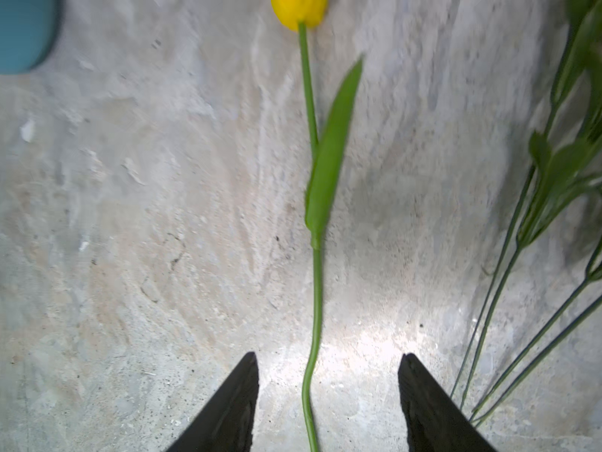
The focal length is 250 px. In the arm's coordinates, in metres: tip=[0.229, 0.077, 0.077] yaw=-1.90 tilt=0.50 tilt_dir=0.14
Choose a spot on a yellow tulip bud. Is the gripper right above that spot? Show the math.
Yellow tulip bud: pixel (310, 16)
Spot straight below the gripper: (354, 303)
Gap right in the image ≈ -0.026 m
Gap up in the image ≈ 0.166 m
Image right, in the arm's axes = (cos(yaw), sin(yaw)) = (cos(-1.90), sin(-1.90)) = (-0.323, -0.946)
Image up, in the arm's axes = (-sin(yaw), cos(yaw)) = (0.946, -0.323)
Move = gap right × image right + gap up × image up = -0.026 × (-0.323, -0.946) + 0.166 × (0.946, -0.323) = (0.165, -0.029) m
New position = tip + move = (0.229, 0.077) + (0.165, -0.029) = (0.394, 0.048) m
Distance to move = √(0.165² + (-0.029)²) = 0.168 m
Lined up (within 0.02 m)? 0.168 ≥ 0.02, so no
